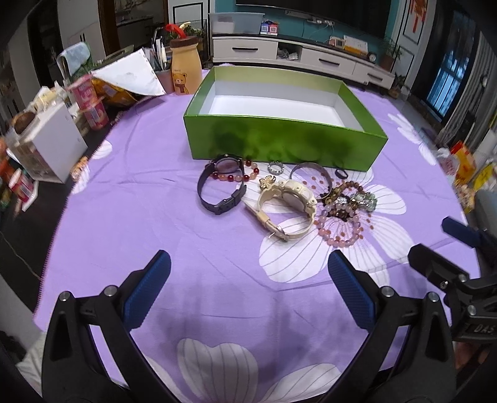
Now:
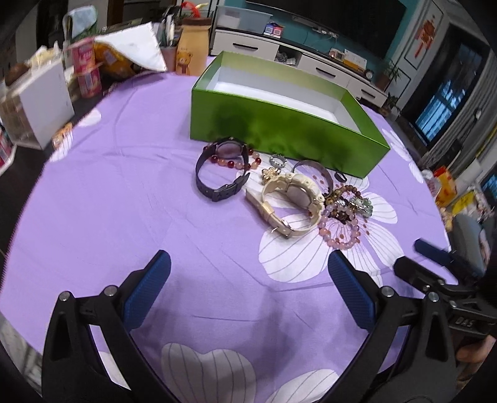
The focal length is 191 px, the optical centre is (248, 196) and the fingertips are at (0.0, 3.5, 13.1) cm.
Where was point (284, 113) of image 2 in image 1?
[277, 123]
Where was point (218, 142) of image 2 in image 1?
[215, 160]
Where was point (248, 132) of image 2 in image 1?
[246, 143]
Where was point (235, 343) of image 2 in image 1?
[239, 337]
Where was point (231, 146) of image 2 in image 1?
[228, 161]
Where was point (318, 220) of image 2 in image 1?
[313, 222]
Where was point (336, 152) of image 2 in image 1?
[336, 149]
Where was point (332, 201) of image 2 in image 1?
[331, 200]
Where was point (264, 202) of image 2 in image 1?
[259, 211]
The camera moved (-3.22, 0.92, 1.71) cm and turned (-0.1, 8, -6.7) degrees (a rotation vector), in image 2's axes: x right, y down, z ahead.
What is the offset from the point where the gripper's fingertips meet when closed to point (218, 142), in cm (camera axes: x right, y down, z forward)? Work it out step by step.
In image 1: (215, 160)
Lens distortion: small
With the camera's turn undone = (215, 160) rotated by (0.1, -8, 6.7) degrees = (191, 153)
Parallax in x = 191 − 218 = -27 px
Pixels from centre = 191 − 248 = -57 px
Depth = (focal length × move right − pixels from centre × move ahead) ÷ parallax = (191 × (-3.22) − (-57) × 1.71) ÷ (-27) = (-615.02 − (-97.47)) ÷ (-27) = -517.55 ÷ (-27) = 19.2 cm
Right of the camera ≈ -3.1 cm
Down from the camera ≈ -5.7 cm
Offset = (right, down, depth) − fingertips = (-3.1, -5.7, 19.2) − (0.0, 3.5, 13.1) = (-3.1, -9.2, 6.1) cm
Between the fingers? no
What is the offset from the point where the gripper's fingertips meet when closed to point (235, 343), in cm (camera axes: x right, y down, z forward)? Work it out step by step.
In image 1: (239, 337)
Lens distortion: too large to triangulate
Depth by eye ≈ 11.9 cm
Right of the camera ≈ -1.0 cm
Down from the camera ≈ 11.7 cm
Offset = (right, down, depth) − fingertips = (-1.0, 11.7, 11.9) − (0.0, 3.5, 13.1) = (-1.0, 8.2, -1.2) cm
Between the fingers? no
